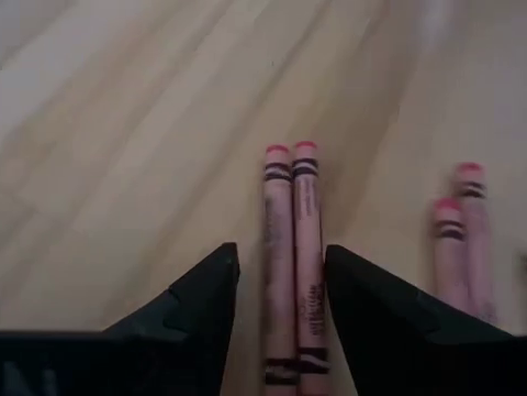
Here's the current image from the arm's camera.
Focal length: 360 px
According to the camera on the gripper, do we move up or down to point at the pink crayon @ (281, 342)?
Down.
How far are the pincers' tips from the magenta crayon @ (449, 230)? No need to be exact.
About 59 millimetres.
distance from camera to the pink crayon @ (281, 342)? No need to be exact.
About 99 millimetres.
